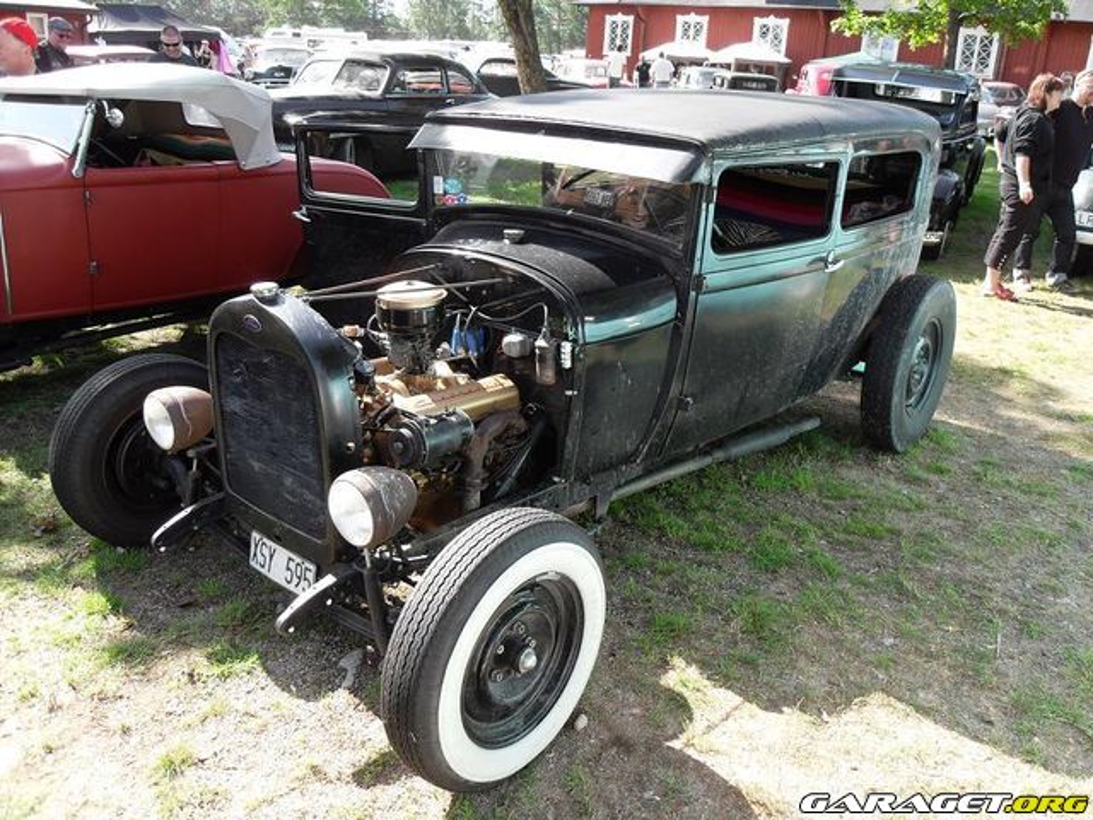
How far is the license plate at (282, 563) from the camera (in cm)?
230.5
